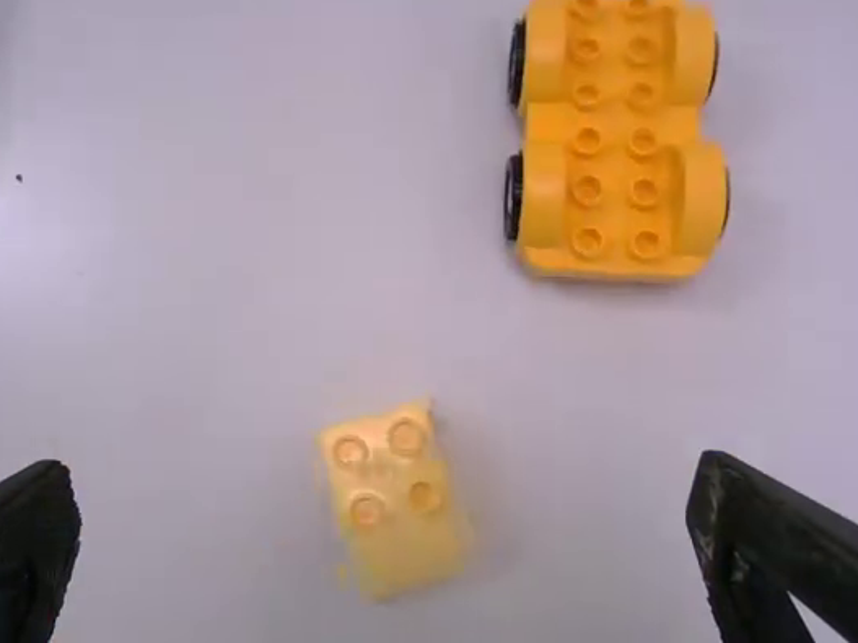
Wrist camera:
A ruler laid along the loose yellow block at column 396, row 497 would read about two inches.
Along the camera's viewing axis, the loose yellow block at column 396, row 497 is seven inches out.
